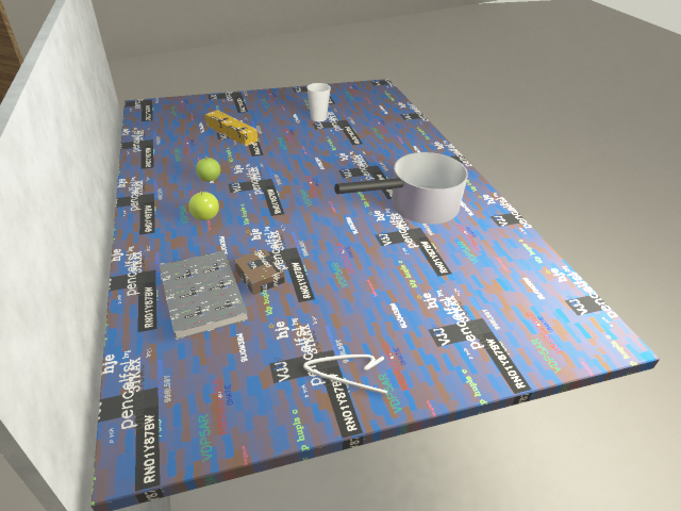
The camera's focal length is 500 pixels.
Q1. How much is the distance from the cup at pixel (318, 100) to the box at pixel (231, 128)? I need it in metres.
A1. 0.28 meters

Q2. Judging from the image, how far is point (29, 218) from point (276, 93)? I need it in metres.
A2. 1.18 meters

Q3. am i right that the cup at pixel (318, 100) is further from camera than point (29, 218)
(Y/N)
A3. Y

Q4. I want the one farther from the camera, point (200, 208) or point (276, 93).
A4. point (276, 93)

Q5. Checking: how far is the box at pixel (231, 128) from my camera right now? I need it in metres.
A5. 1.42 meters

Q6. Is point (408, 176) or is point (377, 348) the farther one from the camera?
A6. point (408, 176)

Q7. the camera and point (414, 137) less than 0.6 meters apart? (Y/N)
A7. N

